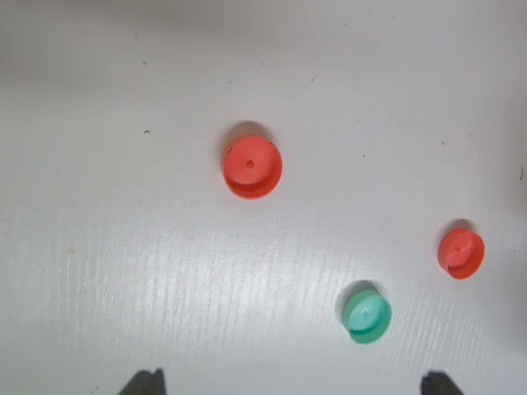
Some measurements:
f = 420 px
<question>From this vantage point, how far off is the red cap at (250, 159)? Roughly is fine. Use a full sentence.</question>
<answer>The z-distance from the camera to the red cap at (250, 159) is 19 centimeters.</answer>
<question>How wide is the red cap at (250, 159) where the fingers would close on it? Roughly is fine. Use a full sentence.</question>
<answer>The real width of the red cap at (250, 159) is roughly 3 centimeters.</answer>
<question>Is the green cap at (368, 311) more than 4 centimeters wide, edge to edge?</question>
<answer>No</answer>
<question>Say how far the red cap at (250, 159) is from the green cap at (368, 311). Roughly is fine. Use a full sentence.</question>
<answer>In the real scene, the red cap at (250, 159) and the green cap at (368, 311) are separated by 11 centimeters, point to point.</answer>
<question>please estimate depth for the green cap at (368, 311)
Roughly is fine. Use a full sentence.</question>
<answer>In this image, the depth of the green cap at (368, 311) is roughly 23 centimeters.</answer>
